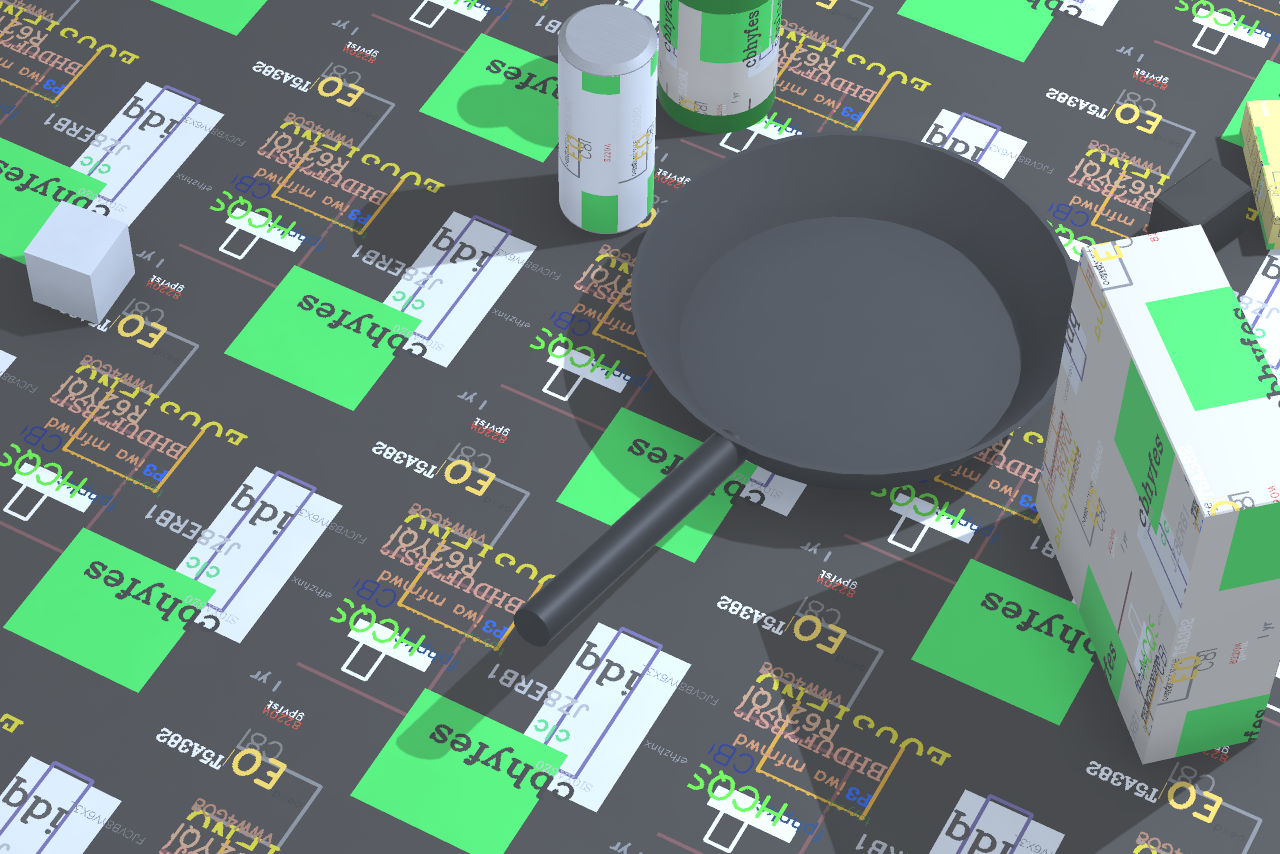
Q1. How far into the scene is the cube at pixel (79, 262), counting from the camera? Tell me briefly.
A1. 1.79 m from the camera.

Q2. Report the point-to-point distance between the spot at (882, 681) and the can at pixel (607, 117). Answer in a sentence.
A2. It's about 0.34 m.

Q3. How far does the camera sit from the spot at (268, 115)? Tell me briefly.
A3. 1.92 m, roughly.

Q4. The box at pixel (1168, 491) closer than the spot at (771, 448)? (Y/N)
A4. Y

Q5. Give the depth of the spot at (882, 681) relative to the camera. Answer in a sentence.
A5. The spot at (882, 681) sits about 1.68 m away.

